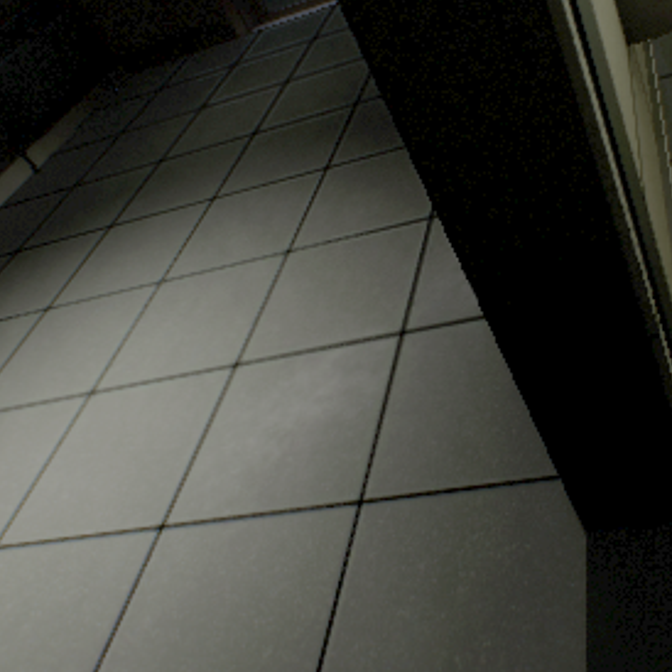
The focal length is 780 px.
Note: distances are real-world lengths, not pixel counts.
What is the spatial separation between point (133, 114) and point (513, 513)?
3689mm

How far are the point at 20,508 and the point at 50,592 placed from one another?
356 millimetres

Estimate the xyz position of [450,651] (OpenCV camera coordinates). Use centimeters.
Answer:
(20, 52, 134)

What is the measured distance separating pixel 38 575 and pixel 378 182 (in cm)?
149

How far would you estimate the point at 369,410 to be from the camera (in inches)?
73.1

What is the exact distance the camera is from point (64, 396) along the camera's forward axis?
2538 millimetres

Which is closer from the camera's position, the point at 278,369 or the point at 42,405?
the point at 278,369

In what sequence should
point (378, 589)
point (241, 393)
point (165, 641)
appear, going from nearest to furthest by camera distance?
point (378, 589) → point (165, 641) → point (241, 393)

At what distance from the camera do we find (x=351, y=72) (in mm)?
3556

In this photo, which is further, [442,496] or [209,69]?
[209,69]

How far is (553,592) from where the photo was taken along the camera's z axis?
1316mm

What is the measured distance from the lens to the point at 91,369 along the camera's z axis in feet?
8.48

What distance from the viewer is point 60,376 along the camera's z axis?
8.66ft

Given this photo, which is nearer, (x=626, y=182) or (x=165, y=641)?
(x=626, y=182)

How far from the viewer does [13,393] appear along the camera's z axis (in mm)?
2692

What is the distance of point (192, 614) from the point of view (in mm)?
1676

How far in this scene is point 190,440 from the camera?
2.09 meters

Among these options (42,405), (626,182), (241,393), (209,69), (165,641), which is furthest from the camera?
(209,69)

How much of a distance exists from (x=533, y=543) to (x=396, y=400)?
53 cm

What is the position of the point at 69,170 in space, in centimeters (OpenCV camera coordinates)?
(-129, -85, 419)

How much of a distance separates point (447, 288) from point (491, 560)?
83 centimetres

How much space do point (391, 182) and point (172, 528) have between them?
1.31 meters

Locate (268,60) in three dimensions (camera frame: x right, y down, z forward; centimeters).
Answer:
(-33, -149, 422)
